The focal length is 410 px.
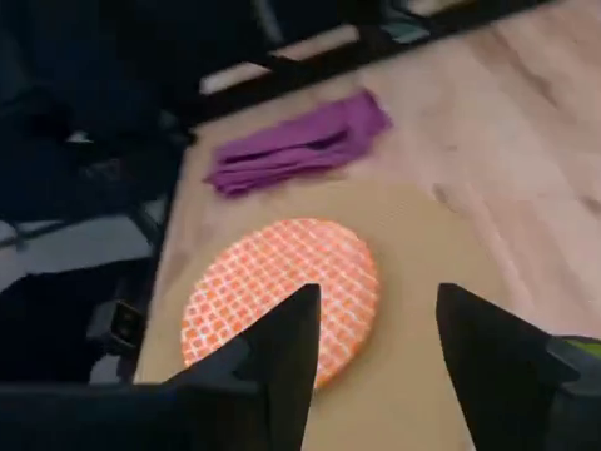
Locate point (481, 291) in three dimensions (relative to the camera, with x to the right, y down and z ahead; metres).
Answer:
(0.163, 0.059, 0.351)

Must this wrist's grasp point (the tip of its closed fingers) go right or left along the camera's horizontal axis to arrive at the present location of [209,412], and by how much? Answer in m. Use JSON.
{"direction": "left", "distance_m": 0.029}

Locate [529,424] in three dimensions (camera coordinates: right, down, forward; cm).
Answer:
(3.6, 3.2, 6.1)

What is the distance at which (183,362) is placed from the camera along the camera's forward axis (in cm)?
41.0

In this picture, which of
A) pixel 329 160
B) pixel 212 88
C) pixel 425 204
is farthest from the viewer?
pixel 212 88

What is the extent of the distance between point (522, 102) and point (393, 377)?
38.8 centimetres

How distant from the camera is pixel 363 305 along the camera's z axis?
0.370 meters

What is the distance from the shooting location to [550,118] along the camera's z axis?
45.7cm

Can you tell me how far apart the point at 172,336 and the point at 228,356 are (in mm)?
408

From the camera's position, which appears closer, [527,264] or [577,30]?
[527,264]

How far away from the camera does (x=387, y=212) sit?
454mm

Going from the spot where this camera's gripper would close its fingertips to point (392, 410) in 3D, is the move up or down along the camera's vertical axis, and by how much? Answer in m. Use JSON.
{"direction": "down", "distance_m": 0.127}

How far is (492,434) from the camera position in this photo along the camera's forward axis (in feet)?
0.237

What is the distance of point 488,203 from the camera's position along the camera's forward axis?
1.352 ft

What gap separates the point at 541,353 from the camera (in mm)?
62

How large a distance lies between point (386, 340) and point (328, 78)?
0.502 meters

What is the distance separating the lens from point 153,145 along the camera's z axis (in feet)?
2.567

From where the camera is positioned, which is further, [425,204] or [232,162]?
[232,162]

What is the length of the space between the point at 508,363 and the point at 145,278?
1.731 ft

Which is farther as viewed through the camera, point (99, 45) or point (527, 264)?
point (99, 45)

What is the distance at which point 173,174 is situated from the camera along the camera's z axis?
2.231ft

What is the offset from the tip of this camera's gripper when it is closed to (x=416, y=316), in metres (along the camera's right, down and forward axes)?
(0.085, 0.063, 0.251)

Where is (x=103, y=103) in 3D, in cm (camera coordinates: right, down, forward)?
(-36.0, -22.4, 77.5)

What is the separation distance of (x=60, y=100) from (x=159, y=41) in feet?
0.802

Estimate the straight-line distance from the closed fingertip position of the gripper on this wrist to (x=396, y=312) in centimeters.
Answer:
27.6

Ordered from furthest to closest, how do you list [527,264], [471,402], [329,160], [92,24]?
[92,24]
[329,160]
[527,264]
[471,402]

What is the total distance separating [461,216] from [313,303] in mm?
366
